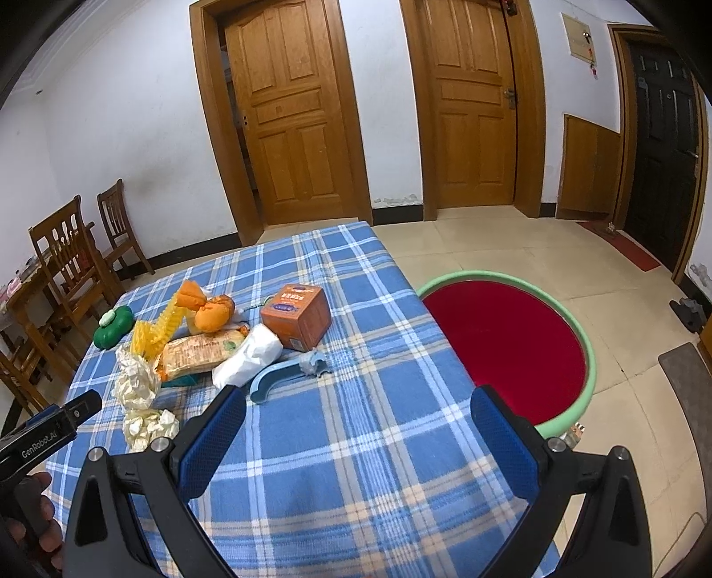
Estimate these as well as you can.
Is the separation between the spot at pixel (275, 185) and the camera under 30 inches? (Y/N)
N
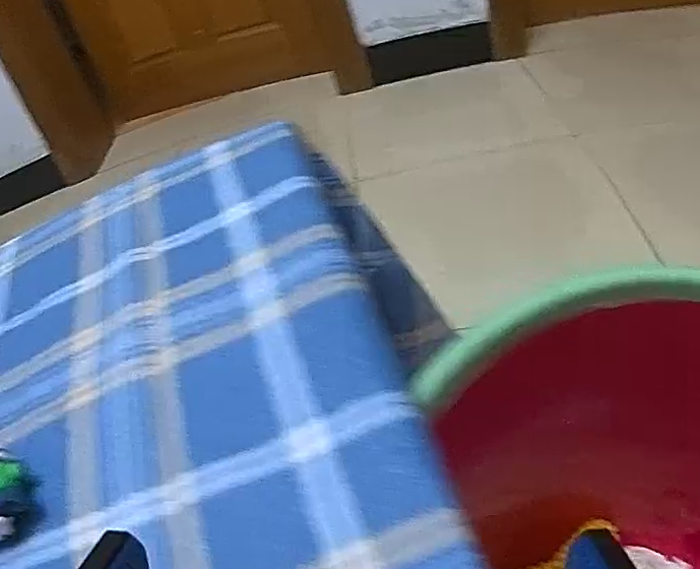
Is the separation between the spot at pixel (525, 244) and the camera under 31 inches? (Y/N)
N
